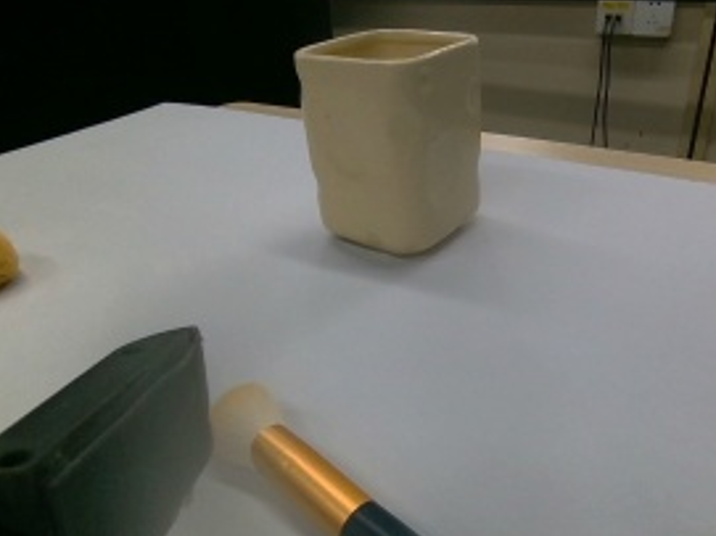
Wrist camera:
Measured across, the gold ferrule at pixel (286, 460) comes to 0.014m.
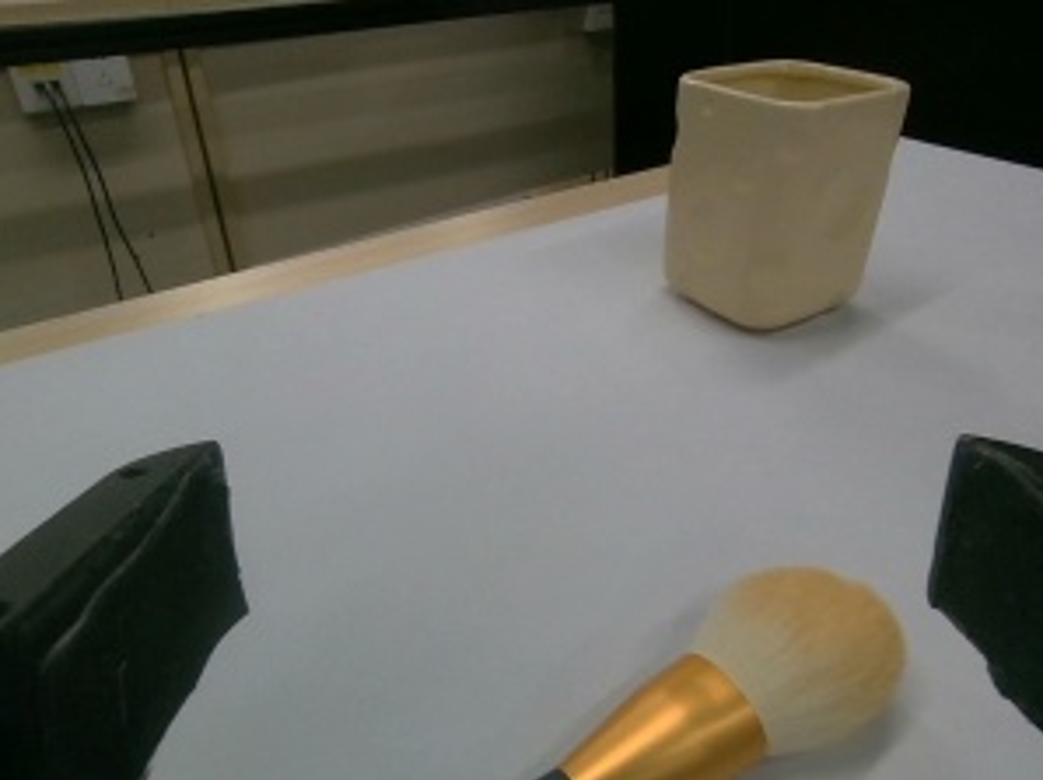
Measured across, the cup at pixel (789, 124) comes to 0.099m.
